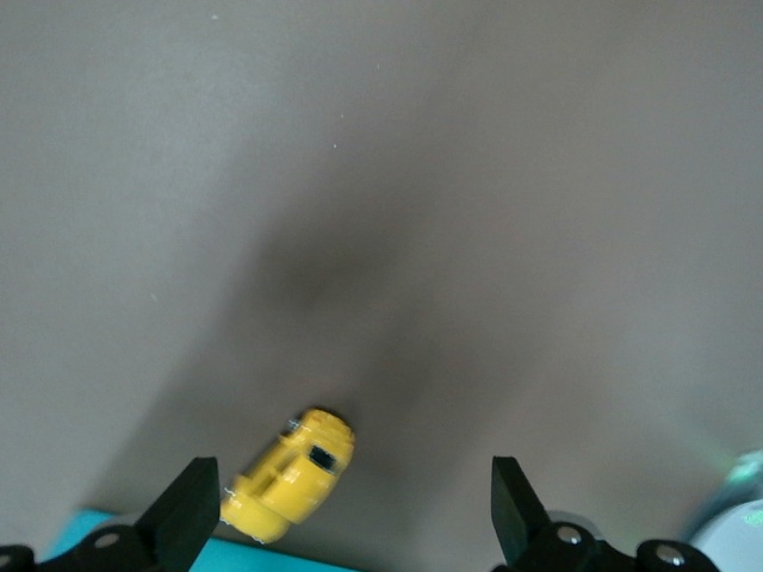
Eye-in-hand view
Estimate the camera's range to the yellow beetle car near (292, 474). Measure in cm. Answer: Approx. 29.8cm.
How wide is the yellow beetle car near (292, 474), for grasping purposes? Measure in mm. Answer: Approx. 55mm.
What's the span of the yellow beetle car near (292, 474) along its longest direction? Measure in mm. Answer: Approx. 98mm.
